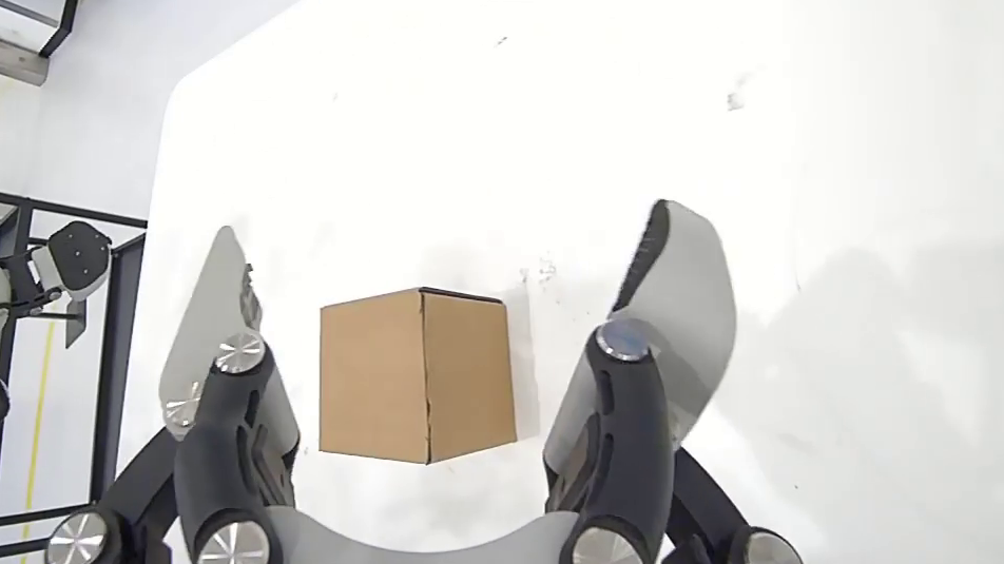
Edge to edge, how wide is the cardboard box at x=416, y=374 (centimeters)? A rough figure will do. 11
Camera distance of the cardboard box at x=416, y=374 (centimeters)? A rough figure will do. 25
